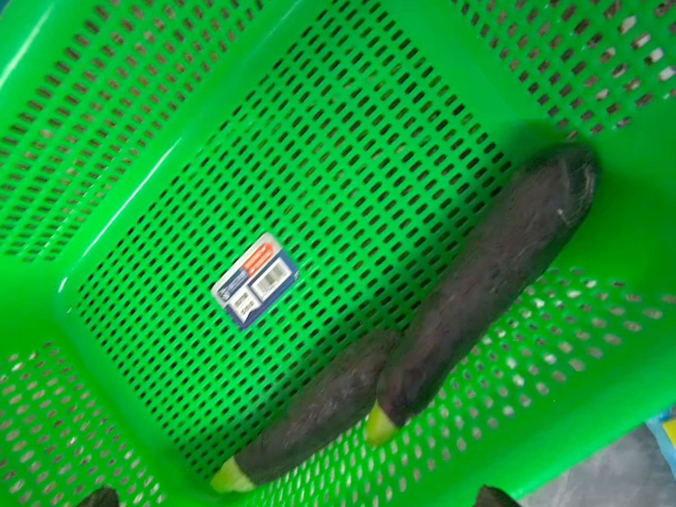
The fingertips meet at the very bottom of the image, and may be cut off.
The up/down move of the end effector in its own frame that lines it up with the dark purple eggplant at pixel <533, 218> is 4.3 centimetres up.
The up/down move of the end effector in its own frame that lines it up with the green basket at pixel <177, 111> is 8.5 centimetres up.
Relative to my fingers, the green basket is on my left.
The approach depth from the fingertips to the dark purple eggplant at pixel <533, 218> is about 10.8 centimetres.
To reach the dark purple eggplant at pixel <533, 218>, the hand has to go right.
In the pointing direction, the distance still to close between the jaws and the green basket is 18.0 centimetres.
